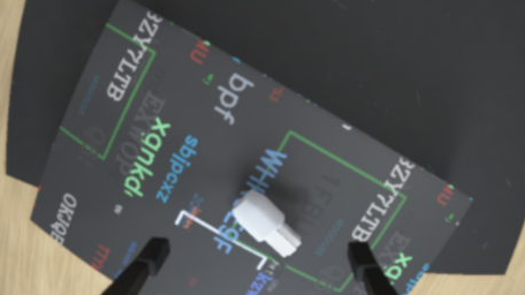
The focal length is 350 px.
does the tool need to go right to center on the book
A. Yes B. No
B.
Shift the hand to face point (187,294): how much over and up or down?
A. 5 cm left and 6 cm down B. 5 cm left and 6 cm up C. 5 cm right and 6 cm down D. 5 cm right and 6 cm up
A.
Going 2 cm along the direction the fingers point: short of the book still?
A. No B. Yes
B.
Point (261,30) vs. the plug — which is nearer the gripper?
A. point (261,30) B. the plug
B.
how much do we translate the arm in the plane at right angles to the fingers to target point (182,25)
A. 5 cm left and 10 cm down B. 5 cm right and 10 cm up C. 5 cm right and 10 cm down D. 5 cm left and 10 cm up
D.
